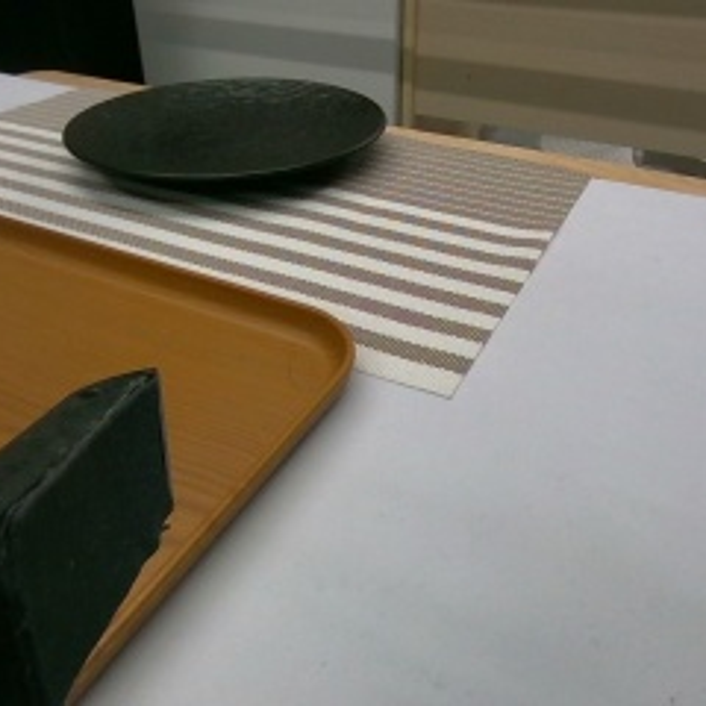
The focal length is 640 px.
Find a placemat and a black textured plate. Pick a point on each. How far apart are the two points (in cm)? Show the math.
Placemat: pixel (398, 242), depth ≈ 33.3 cm
Black textured plate: pixel (222, 130), depth ≈ 44.9 cm
Offset across the image ≈ 15.7 cm
Depth offset = 44.9 - 33.3 = 11.6 cm
Straight-line distance = √(offset across the image² + depth offset²) = √(15.7² + 11.6²) = 19.5 cm
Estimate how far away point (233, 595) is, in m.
0.168
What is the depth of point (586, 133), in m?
1.398
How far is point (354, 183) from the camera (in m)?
0.397
